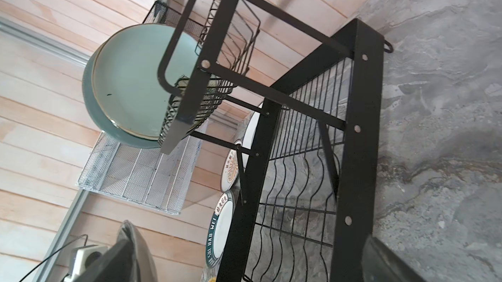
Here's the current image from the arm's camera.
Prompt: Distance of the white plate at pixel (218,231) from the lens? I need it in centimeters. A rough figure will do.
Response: Roughly 73 centimeters.

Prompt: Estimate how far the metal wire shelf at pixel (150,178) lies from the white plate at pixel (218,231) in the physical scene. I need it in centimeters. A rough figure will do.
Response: Roughly 26 centimeters.

